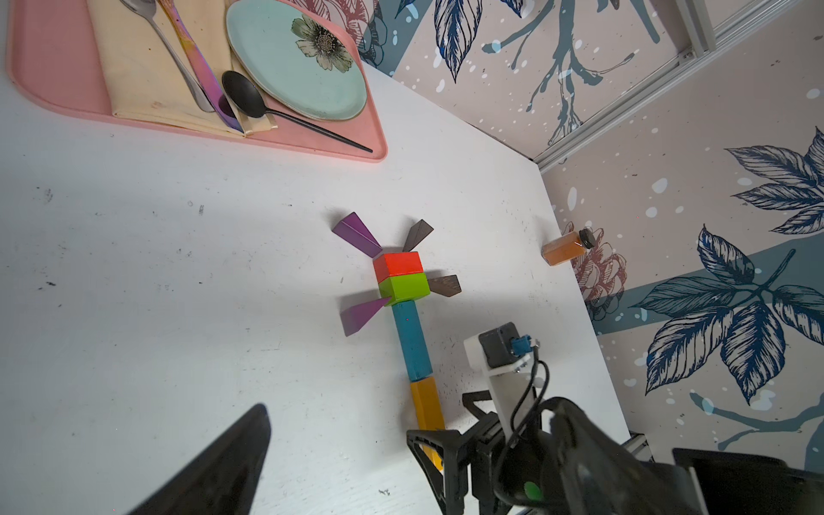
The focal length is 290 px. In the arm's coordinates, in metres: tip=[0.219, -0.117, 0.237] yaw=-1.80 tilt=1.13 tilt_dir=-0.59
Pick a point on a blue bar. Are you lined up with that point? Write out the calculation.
Blue bar: at (410, 333)
Going straight down, the gripper lands at: (253, 427)
Offset right in the image ≈ 0.156 m
Offset up in the image ≈ 0.100 m
Image right, in the arm's axes = (cos(yaw), sin(yaw)) = (cos(-1.80), sin(-1.80)) = (-0.227, -0.974)
Image up, in the arm's axes = (-sin(yaw), cos(yaw)) = (0.974, -0.227)
Move = offset right × image right + offset up × image up = 0.156 × (-0.227, -0.974) + 0.100 × (0.974, -0.227) = (0.062, -0.175) m
Goal = tip + move = (0.219, -0.117) + (0.062, -0.175) = (0.281, -0.292) m
Distance to move = √(0.062² + (-0.175)²) = 0.186 m
Lined up (within 0.02 m)? 0.186 ≥ 0.02, so no
